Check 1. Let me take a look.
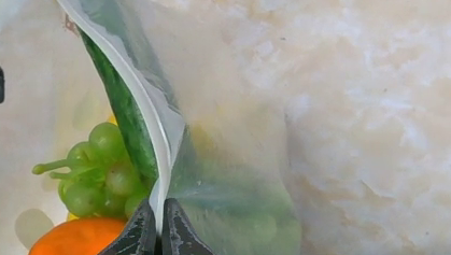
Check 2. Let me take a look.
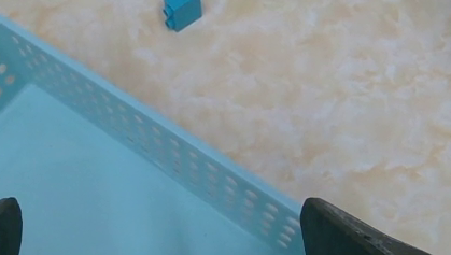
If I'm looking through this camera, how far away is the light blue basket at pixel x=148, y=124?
30.3 cm

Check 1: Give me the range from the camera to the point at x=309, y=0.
44.0 cm

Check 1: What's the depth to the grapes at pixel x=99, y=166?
23.3 cm

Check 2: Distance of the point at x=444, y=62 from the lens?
41.3 cm

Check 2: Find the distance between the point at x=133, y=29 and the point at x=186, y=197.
17.1 cm

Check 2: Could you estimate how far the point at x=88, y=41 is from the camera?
42.3 cm

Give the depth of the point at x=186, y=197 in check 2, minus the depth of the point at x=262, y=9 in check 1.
-9.0 cm

